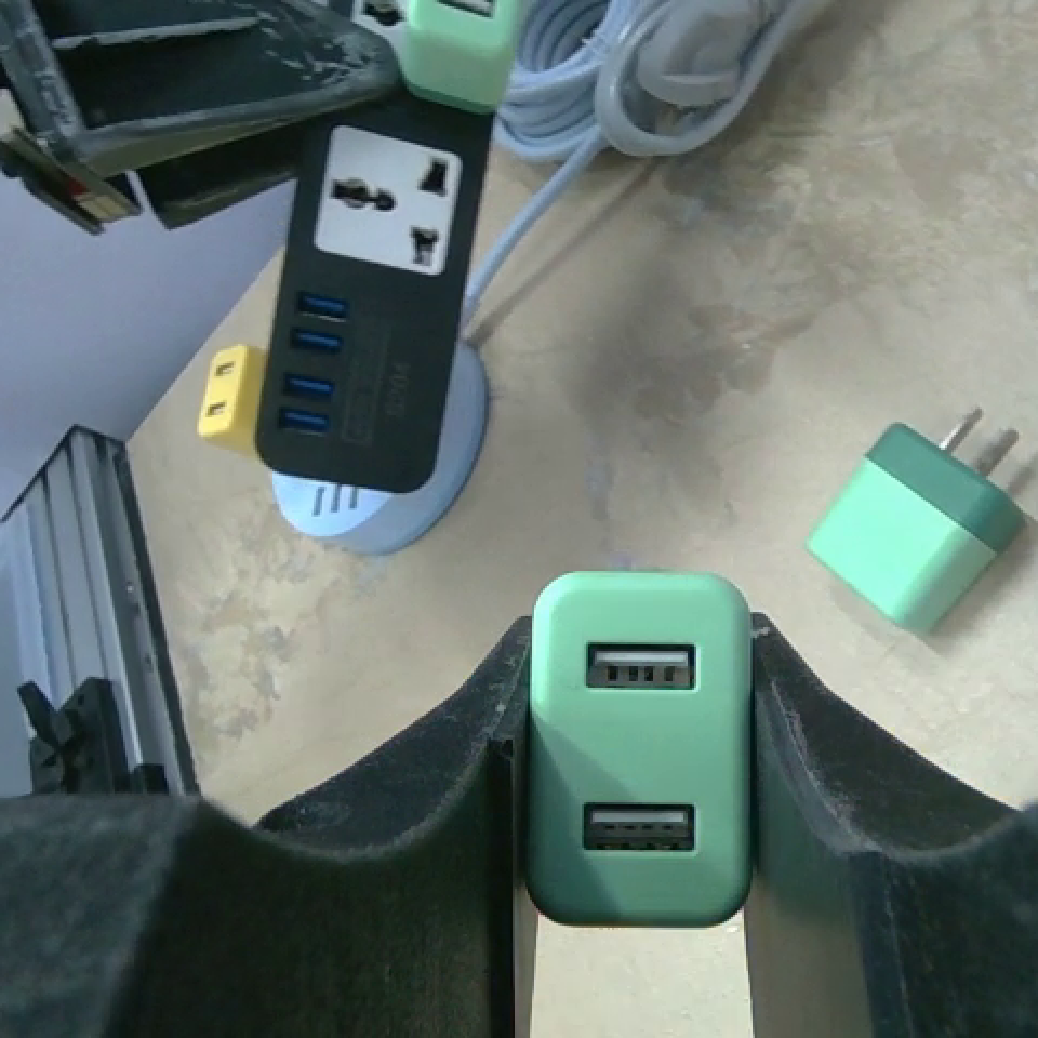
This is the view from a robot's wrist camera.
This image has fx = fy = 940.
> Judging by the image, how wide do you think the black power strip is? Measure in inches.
1.8 inches
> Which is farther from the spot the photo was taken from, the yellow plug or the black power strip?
the yellow plug
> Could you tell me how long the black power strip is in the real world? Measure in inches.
4.1 inches
